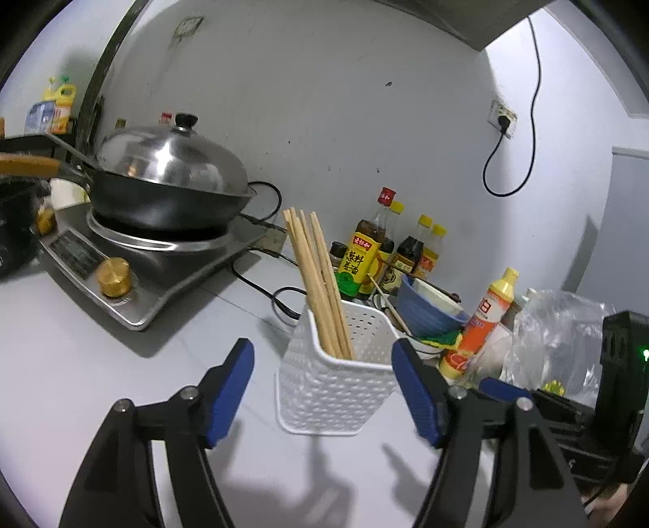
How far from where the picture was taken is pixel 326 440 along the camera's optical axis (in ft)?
0.743

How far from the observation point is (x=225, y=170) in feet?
1.073

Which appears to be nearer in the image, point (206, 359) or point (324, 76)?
point (206, 359)

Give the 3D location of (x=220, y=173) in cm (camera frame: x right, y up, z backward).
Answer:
(-14.4, 14.8, -31.6)

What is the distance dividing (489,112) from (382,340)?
2.279ft

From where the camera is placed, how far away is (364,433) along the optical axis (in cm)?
25.1

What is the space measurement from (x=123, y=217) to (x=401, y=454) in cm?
45.5

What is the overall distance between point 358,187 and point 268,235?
260 millimetres

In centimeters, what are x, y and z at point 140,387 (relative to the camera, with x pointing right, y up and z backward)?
(-18.4, -11.3, -18.6)

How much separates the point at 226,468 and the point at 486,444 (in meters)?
0.377

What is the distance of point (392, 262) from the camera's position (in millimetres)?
582

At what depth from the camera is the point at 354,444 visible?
0.764ft

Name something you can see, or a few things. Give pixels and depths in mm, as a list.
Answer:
- chopsticks [320, 280]: 254 mm
- white holder [336, 390]: 195 mm
- stove [134, 260]: 242 mm

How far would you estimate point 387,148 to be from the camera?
0.541 m

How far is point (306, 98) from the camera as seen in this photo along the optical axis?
0.508 m

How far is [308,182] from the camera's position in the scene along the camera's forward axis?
23.13 inches

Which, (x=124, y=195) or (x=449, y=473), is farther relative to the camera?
(x=124, y=195)
